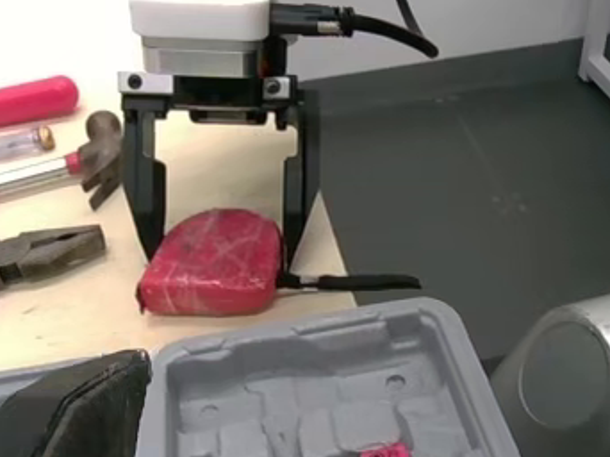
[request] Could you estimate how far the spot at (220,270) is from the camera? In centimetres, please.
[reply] approx. 30.1 cm
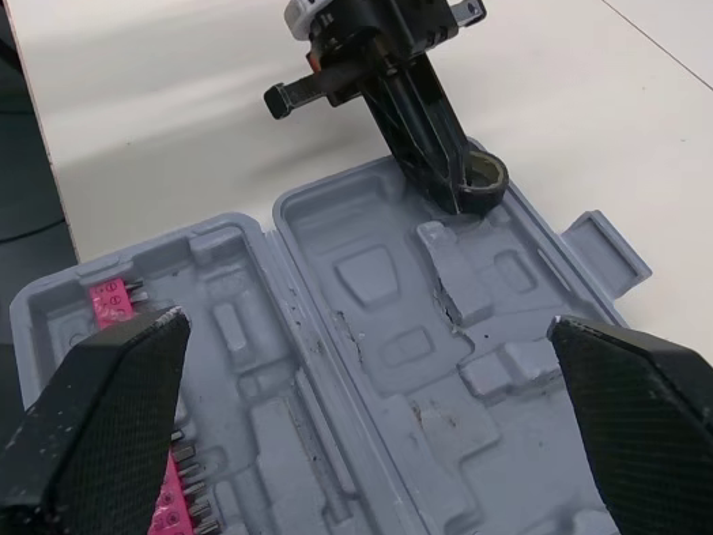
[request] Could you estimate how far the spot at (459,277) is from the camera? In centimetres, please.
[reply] approx. 25.2 cm
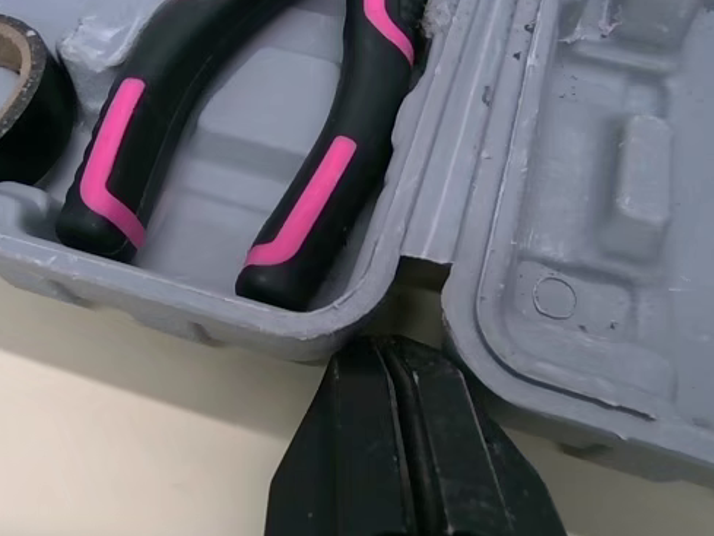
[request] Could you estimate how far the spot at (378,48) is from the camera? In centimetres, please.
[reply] approx. 10.5 cm
